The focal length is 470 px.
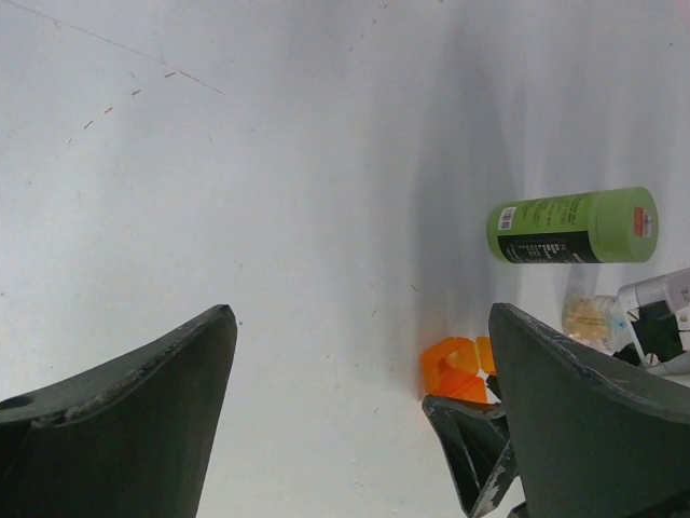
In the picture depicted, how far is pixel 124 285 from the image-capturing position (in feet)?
0.709

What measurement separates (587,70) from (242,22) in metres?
0.371

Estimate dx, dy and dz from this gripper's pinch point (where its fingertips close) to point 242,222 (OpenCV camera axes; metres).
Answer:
(-0.060, -0.038, 0.099)

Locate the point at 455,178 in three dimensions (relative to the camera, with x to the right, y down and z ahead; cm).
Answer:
(8.3, -6.0, 34.3)

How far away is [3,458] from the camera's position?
0.058 meters

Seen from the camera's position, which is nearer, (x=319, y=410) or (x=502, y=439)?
(x=502, y=439)

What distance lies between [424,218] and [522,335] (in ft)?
0.696

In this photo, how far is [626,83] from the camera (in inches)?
19.96

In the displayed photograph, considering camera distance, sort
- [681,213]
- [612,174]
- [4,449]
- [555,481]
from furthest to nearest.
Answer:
[681,213]
[612,174]
[555,481]
[4,449]

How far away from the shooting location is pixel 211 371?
0.423ft

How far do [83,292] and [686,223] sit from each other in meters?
0.698

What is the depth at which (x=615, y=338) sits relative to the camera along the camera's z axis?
38.3cm

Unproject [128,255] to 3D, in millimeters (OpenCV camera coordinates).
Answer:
(-99, -2, 217)

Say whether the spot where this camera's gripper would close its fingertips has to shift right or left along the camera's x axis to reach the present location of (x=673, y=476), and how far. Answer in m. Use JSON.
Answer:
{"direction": "right", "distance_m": 0.038}

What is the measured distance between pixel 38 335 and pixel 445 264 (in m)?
0.245

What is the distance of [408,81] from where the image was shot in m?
0.318

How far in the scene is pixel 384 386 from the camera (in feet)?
0.988

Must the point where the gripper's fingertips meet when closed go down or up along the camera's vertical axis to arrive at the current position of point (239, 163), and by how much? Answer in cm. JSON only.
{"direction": "up", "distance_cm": 7.0}

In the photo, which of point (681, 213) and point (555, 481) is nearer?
point (555, 481)

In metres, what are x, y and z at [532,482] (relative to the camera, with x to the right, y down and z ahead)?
(0.046, 0.054, 0.110)

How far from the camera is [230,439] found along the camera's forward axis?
0.796 feet

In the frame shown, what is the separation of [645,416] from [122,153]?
22.2 centimetres

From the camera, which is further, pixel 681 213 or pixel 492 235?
pixel 681 213

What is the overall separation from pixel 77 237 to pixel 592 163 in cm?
45.4

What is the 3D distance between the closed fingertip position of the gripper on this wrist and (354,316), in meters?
0.140

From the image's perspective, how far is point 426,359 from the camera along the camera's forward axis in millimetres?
314

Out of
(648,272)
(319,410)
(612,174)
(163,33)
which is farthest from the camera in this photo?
(648,272)
